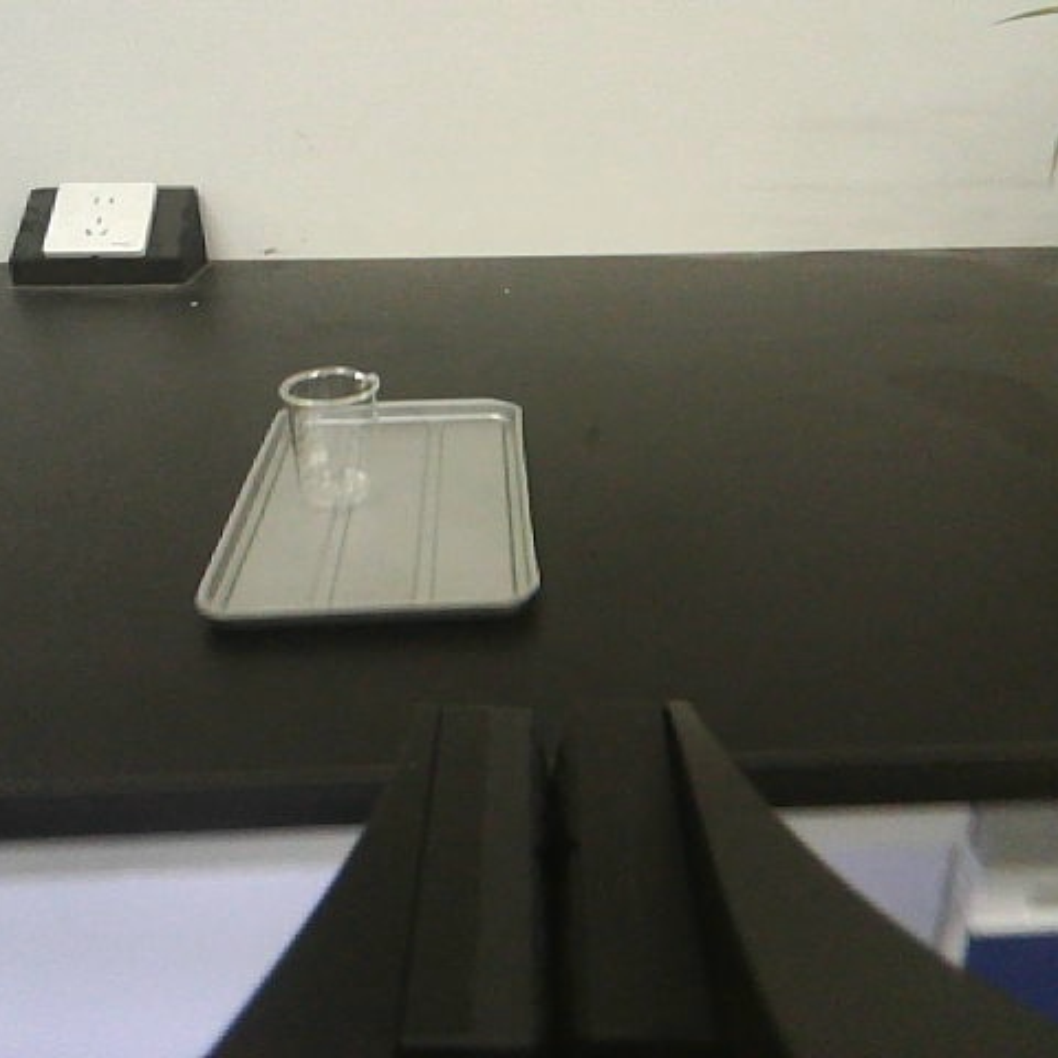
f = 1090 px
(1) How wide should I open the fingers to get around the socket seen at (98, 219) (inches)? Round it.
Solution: Width-wise, the socket seen at (98, 219) comes in at 3 inches.
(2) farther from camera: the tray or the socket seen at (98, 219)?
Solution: Given the tray and the socket seen at (98, 219), the farther one from the lens is the socket.
